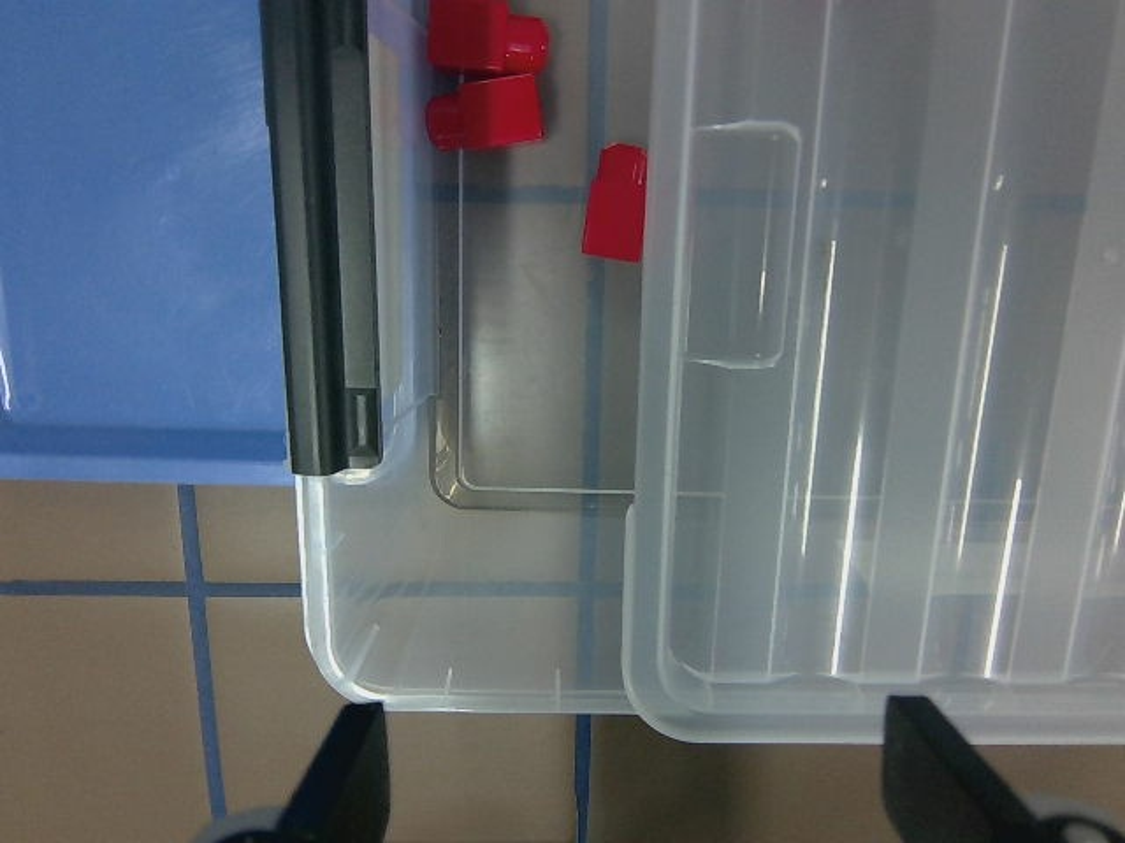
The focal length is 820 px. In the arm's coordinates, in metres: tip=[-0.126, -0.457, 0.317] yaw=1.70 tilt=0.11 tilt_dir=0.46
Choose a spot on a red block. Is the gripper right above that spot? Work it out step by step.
Red block: pixel (616, 209)
Spot straight below the gripper: (572, 407)
Gap right in the picture ≈ 0.023 m
Gap up in the picture ≈ 0.109 m
Picture right, in the arm's axes = (cos(yaw), sin(yaw)) = (cos(1.70), sin(1.70)) = (-0.129, 0.992)
Picture up, in the arm's axes = (-sin(yaw), cos(yaw)) = (-0.992, -0.129)
Move = gap right × picture right + gap up × picture up = 0.023 × (-0.129, 0.992) + 0.109 × (-0.992, -0.129) = (-0.111, 0.009) m
Target = tip + move = (-0.126, -0.457) + (-0.111, 0.009) = (-0.237, -0.448) m
Distance to move = √((-0.111)² + 0.009²) = 0.111 m
Lined up (within 0.02 m)? 0.111 ≥ 0.02, so no
